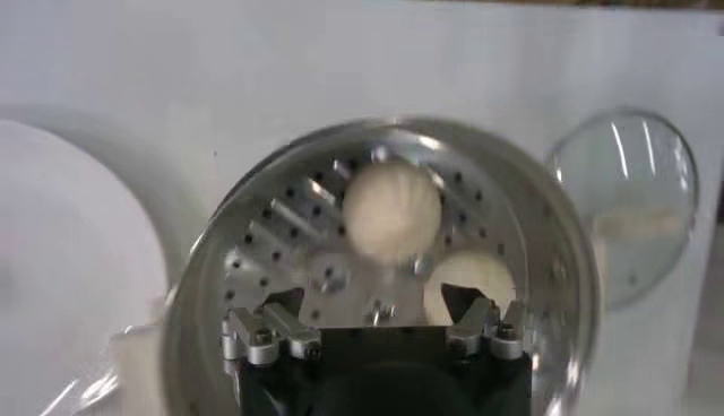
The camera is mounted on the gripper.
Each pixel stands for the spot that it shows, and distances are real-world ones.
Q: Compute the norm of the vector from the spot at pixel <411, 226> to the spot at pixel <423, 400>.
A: 145 millimetres
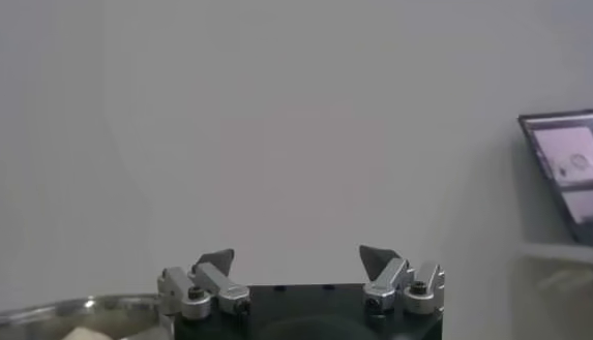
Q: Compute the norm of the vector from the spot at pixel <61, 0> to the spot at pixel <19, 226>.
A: 454 millimetres
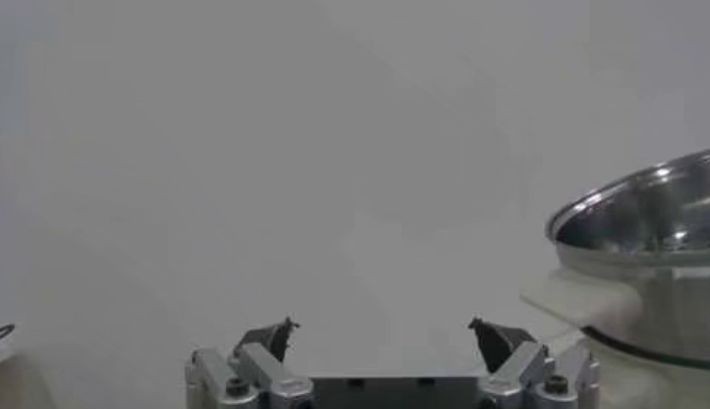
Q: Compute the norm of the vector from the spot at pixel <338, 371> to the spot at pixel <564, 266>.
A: 408 millimetres
